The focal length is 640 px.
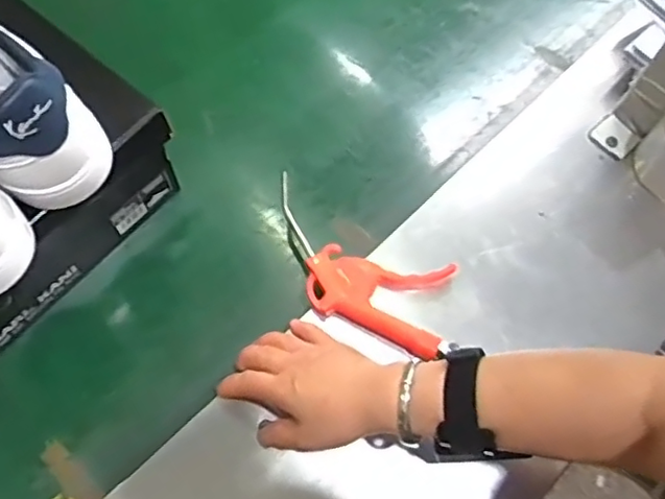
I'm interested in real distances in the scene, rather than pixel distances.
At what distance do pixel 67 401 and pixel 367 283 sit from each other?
272 mm

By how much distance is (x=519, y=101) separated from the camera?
68.8 centimetres

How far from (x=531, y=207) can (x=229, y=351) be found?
31.3 cm

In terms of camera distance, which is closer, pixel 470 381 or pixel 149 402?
pixel 470 381

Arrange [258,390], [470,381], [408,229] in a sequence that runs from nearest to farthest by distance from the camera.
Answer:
[470,381]
[258,390]
[408,229]

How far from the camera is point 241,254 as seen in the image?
1.975 feet

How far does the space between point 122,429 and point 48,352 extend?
9.6 centimetres

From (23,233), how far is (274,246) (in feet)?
0.741

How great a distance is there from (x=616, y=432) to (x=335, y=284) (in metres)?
0.254

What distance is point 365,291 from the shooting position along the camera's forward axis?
1.795 feet

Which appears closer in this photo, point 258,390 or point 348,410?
point 348,410

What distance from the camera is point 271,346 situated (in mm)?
513

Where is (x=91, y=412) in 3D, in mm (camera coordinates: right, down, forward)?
(-202, 137, 540)

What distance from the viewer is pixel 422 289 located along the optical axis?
0.580 meters

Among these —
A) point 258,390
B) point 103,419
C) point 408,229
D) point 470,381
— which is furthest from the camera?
point 408,229

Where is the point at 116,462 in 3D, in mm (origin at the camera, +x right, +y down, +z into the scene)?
(-174, 172, 521)

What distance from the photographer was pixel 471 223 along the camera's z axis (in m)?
0.593

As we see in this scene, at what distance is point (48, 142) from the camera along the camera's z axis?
414 mm

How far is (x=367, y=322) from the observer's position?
53.8cm

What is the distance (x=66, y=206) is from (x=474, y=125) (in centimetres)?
40.8

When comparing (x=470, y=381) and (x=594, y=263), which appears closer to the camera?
(x=470, y=381)

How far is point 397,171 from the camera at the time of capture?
0.625 metres

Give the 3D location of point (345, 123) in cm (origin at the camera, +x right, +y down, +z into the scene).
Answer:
(1.3, -13.1, 66.2)
